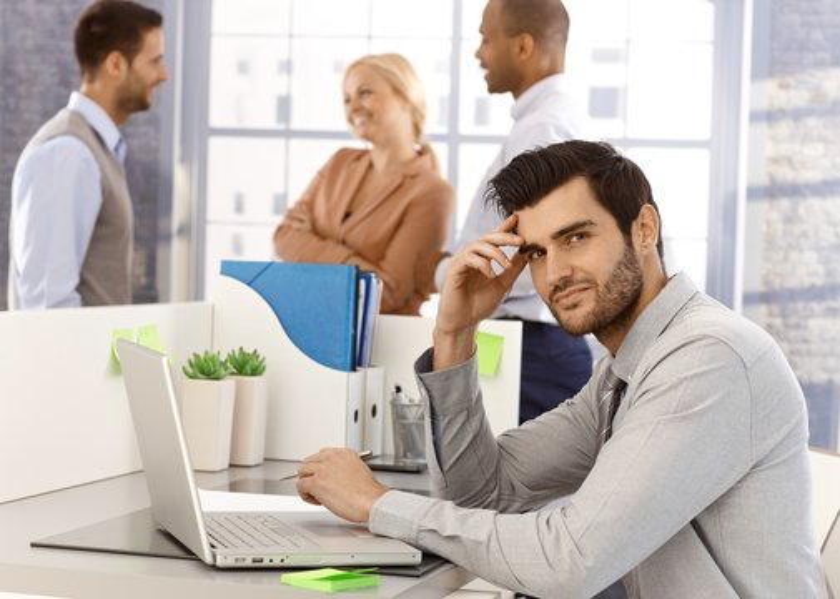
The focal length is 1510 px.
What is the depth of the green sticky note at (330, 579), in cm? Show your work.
Edges: (280, 580), (379, 580)
True span: about 11.7 cm
Span in pixels = 379 - 280 = 99 px
Depth = focal length * true span / span in pixels = 1510 * 11.7 / 99 = 178.5 cm
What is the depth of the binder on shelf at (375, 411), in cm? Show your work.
Edges: (375, 366), (373, 454)
True span: about 17.4 cm
Span in pixels = sqrt((375 - 373)^2 + (454 - 366)^2) = 88 px
Depth = focal length * true span / span in pixels = 1510 * 17.4 / 88 = 298.6 cm
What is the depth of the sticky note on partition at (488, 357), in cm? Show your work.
Edges: (491, 332), (485, 377)
True span: about 8.6 cm
Span in pixels = sqrt((491 - 485)^2 + (377 - 332)^2) = 45 px
Depth = focal length * true span / span in pixels = 1510 * 8.6 / 45 = 288.6 cm
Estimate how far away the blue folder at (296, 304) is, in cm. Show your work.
Edges: (220, 273), (358, 273)
True span: about 26.7 cm
Span in pixels = 358 - 220 = 138 px
Depth = focal length * true span / span in pixels = 1510 * 26.7 / 138 = 292.2 cm
